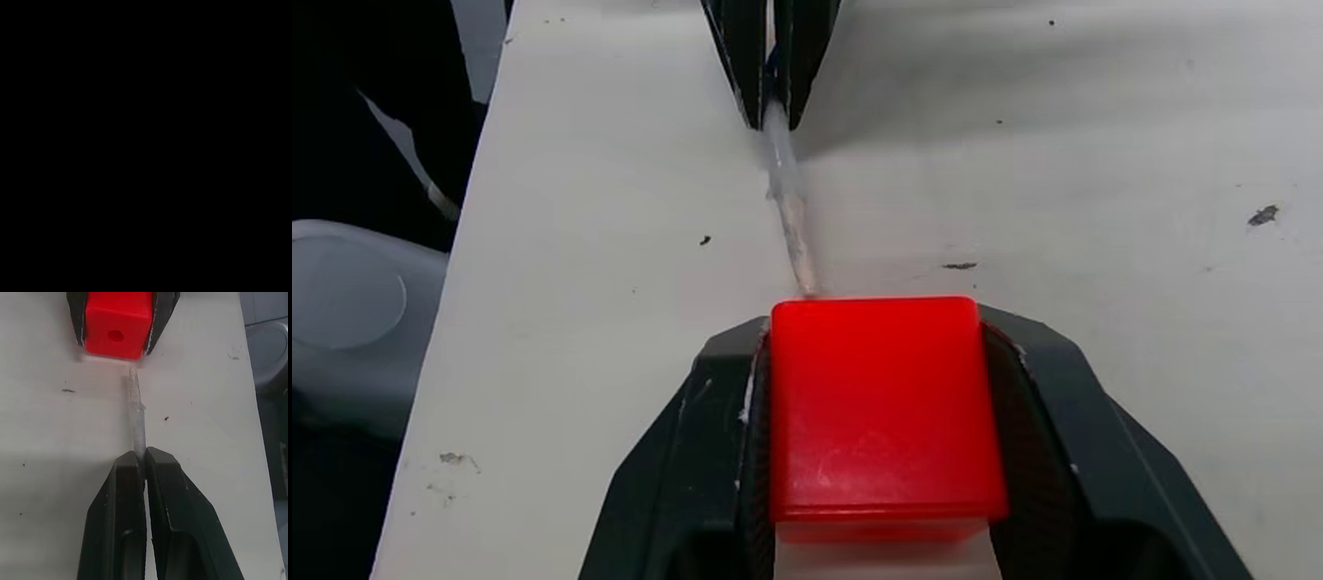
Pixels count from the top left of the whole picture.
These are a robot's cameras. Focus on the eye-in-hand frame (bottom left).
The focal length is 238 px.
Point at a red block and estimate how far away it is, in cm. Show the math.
Position in the image: (115, 325)
Endpoints: (86, 325), (150, 325)
Size in pixels = 150 - 86 = 64 px
Physical size ~ 2.8 cm
Distance = focal length * physical size / size in pixels = 238 * 2.8 / 64 = 10.4 cm
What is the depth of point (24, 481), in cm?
10.0
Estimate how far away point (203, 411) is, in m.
0.12
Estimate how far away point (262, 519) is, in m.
0.11
